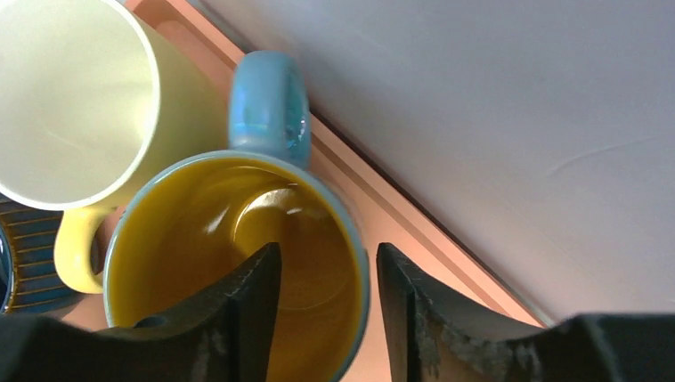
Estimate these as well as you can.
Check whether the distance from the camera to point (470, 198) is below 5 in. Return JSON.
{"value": false}
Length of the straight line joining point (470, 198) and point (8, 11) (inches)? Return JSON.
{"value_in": 8.7}
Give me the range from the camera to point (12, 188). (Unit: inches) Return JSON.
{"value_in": 5.4}
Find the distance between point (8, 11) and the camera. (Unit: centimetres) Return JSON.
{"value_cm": 13.7}
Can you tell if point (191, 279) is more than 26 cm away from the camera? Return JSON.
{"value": false}
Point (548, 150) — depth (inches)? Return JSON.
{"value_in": 8.5}
